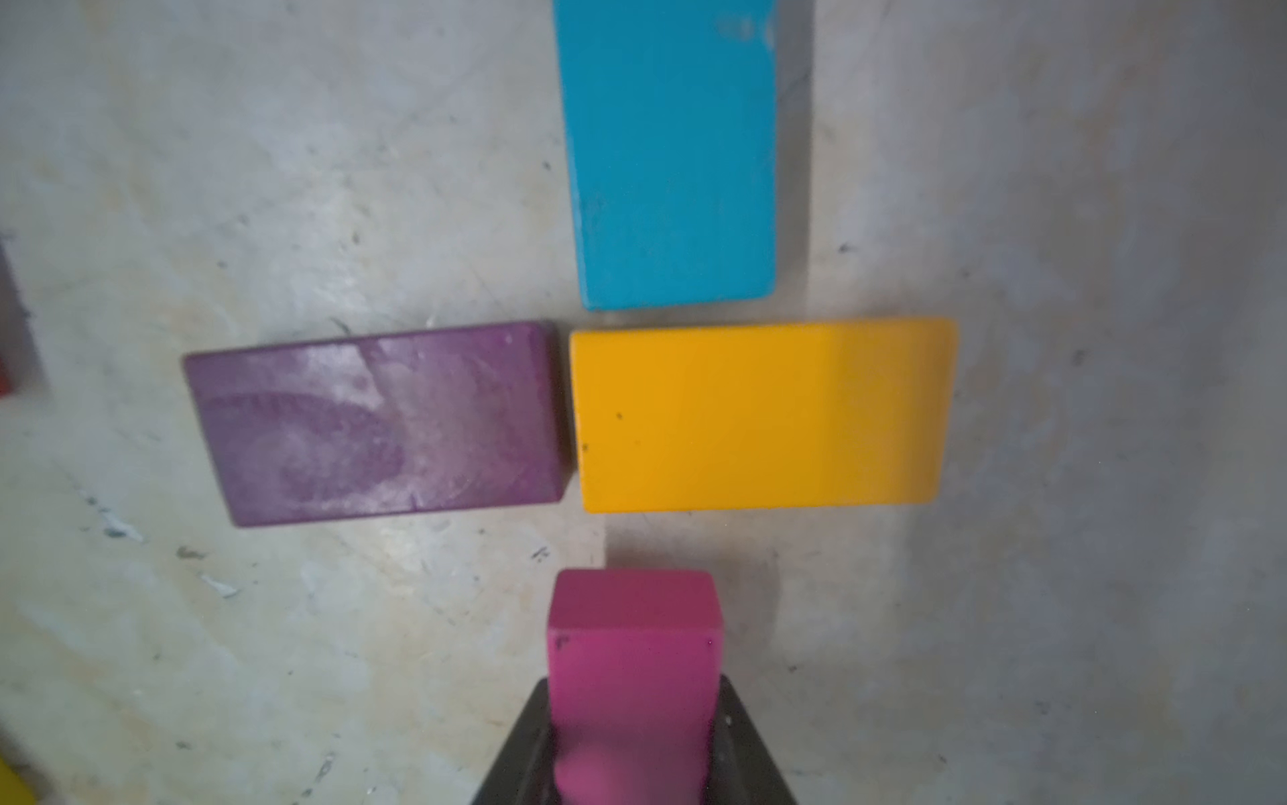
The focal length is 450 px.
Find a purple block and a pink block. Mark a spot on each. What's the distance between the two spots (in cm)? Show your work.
Purple block: pixel (413, 420), depth ≈ 7.6 cm
Pink block: pixel (637, 624), depth ≈ 7.3 cm
Gap across the image ≈ 4.9 cm
Depth gap = 7.6 - 7.3 = 0.3 cm
Distance = sqrt(gap across the image^2 + depth gap^2) = sqrt(4.9^2 + 0.3^2) = 4.9 cm
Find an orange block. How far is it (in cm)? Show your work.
Position in the image: (771, 414)
Edge pixels: (763, 325), (769, 507)
Span in the image = sqrt((769 - 763)^2 + (507 - 325)^2) = 182 px
Physical span ≈ 2.9 cm
Depth = focal length * physical span / span in the image = 450 * 2.9 / 182 = 7.2 cm
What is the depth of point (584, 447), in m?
0.077
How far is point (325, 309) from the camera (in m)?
0.085
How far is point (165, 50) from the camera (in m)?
0.075
